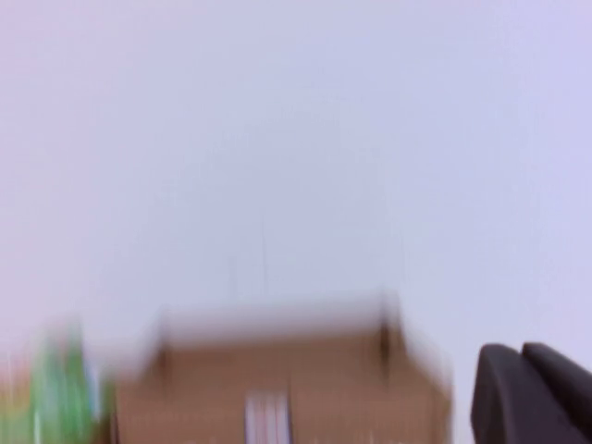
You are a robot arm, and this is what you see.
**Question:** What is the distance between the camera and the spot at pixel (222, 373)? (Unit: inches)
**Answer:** Approx. 19 inches.

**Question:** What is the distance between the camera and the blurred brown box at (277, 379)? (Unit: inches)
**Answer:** Approx. 19 inches.

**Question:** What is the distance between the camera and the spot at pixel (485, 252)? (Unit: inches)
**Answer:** Approx. 26 inches.

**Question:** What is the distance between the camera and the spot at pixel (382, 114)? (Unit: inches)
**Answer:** Approx. 25 inches.

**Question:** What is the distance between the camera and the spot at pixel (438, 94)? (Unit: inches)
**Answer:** Approx. 25 inches.

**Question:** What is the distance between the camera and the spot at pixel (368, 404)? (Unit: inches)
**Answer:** Approx. 19 inches.

